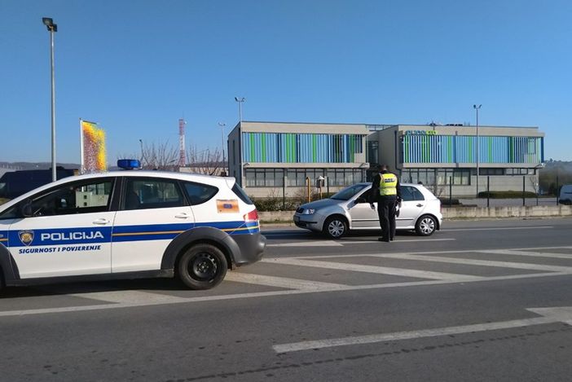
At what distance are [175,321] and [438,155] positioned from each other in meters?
56.4

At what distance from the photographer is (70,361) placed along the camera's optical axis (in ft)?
13.2

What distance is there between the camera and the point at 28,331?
15.9 feet

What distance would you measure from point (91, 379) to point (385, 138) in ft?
196

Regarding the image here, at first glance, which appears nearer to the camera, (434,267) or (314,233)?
(434,267)

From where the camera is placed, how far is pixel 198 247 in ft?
21.0

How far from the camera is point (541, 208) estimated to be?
2136 cm

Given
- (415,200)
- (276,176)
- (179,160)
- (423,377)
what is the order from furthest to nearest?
(276,176) → (179,160) → (415,200) → (423,377)

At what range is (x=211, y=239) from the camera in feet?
21.0

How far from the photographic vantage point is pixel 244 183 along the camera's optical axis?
5262 centimetres

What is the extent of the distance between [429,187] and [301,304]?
25605 millimetres

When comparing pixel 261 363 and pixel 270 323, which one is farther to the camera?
pixel 270 323

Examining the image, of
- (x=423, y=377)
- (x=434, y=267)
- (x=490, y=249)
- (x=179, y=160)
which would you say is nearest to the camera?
(x=423, y=377)

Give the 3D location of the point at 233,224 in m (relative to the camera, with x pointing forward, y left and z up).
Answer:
(6.55, 0.78, -0.50)

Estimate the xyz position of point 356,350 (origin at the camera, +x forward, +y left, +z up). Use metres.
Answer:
(4.25, -0.68, -1.54)

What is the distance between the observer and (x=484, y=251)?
9.99 metres

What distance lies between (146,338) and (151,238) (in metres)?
1.87

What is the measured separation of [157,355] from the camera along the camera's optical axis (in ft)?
13.6

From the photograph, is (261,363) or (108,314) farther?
(108,314)

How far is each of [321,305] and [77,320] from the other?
2.97m

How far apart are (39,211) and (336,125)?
51980mm

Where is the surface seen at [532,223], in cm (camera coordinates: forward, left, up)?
(1727, -967, -128)

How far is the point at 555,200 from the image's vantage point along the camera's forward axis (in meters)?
35.9
